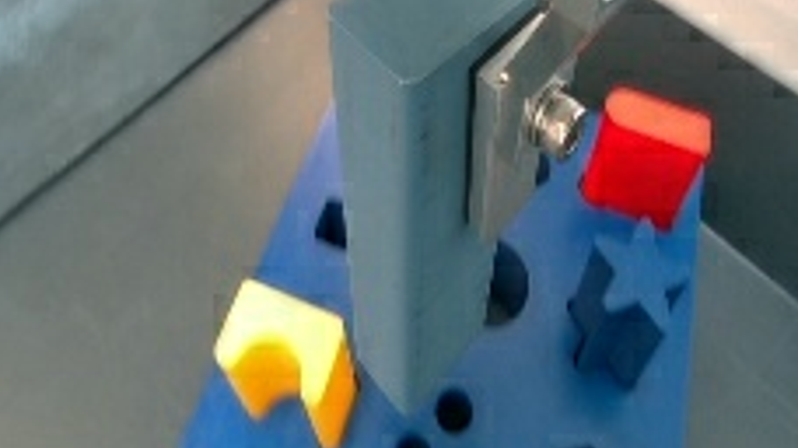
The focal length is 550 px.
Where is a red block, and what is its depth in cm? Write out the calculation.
Location: (645, 152)
Opposite edges: (595, 139), (693, 175)
Size in the image = √((693 − 595)² + (175 − 139)²) = 104 px
Actual size ≈ 5.1 cm
Depth = focal length × actual size / size in the image = 550 × 5.1 / 104 = 27.0 cm
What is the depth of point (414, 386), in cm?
17.1
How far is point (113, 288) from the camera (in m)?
0.350
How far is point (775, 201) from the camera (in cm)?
33.9
